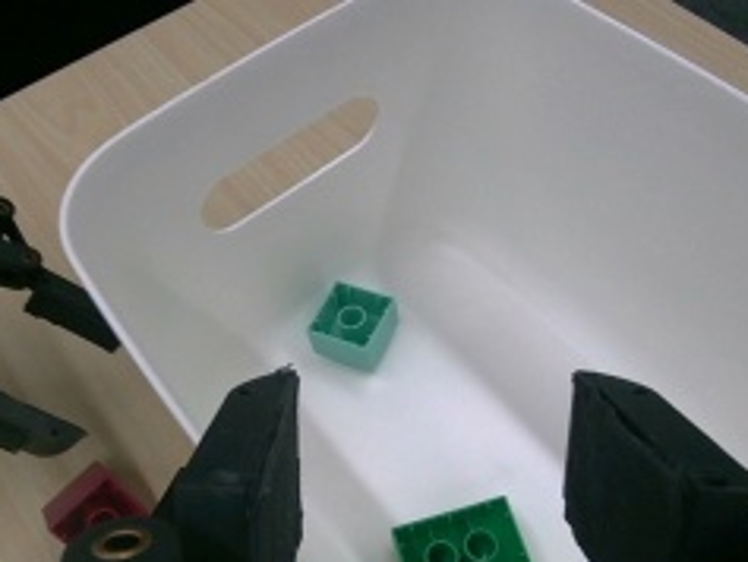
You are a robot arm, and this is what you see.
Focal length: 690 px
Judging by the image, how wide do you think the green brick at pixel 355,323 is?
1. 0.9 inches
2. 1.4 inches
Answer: 2
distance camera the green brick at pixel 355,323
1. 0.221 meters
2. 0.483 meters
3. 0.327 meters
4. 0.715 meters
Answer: 3
